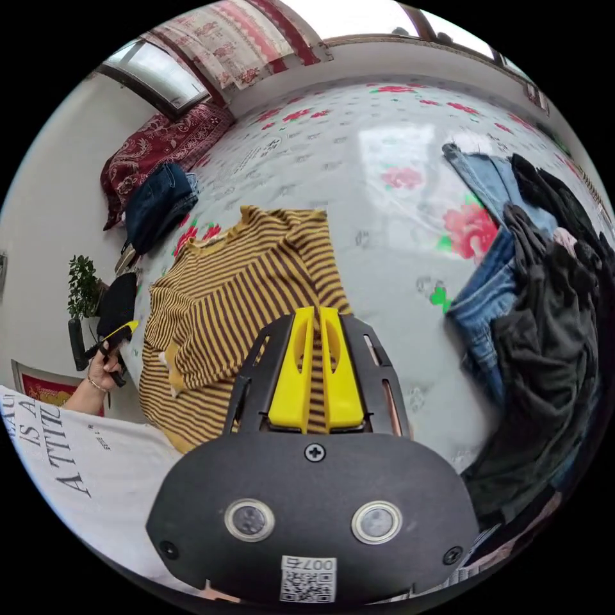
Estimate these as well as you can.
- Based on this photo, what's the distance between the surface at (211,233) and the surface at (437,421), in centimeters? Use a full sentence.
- The surface at (211,233) and the surface at (437,421) are 62.0 cm apart.
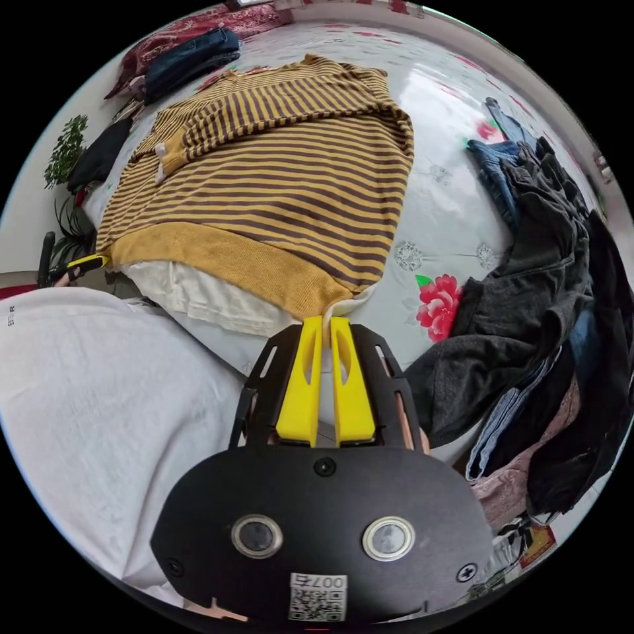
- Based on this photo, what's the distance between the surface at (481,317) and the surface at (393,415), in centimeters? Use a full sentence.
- The surface at (481,317) and the surface at (393,415) are 19.1 cm apart.
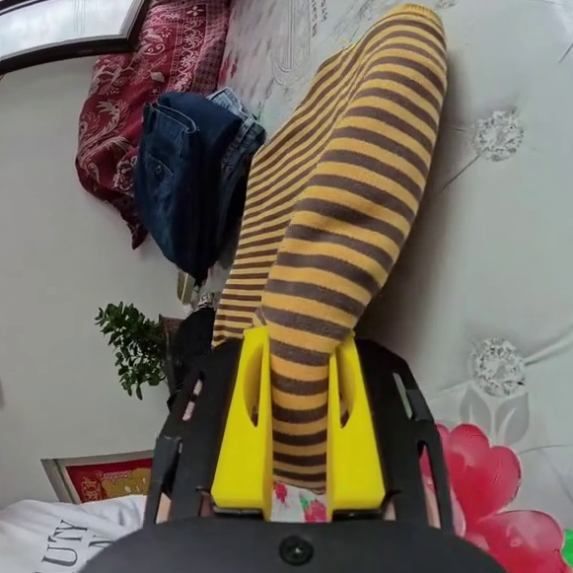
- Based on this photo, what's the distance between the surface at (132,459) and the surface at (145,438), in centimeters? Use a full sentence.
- The surface at (132,459) and the surface at (145,438) are 28.5 cm apart.
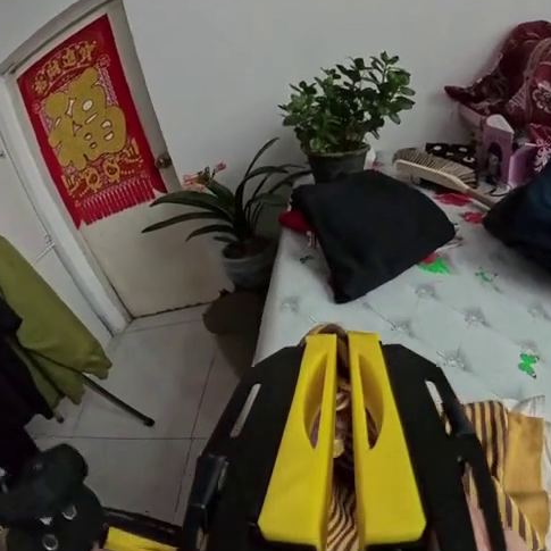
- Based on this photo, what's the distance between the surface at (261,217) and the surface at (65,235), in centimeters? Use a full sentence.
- The surface at (261,217) and the surface at (65,235) are 120.9 cm apart.
